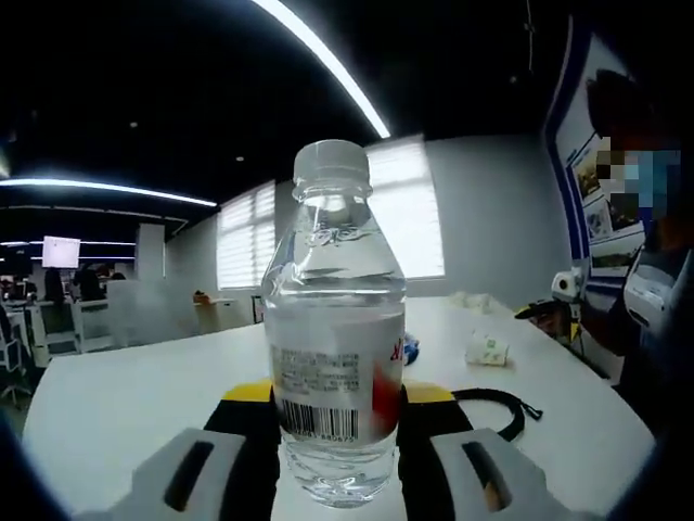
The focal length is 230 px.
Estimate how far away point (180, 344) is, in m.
0.62
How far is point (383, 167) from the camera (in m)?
2.62
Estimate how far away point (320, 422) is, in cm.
6.9
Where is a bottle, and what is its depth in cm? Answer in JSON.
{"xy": [333, 281], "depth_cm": 7.4}
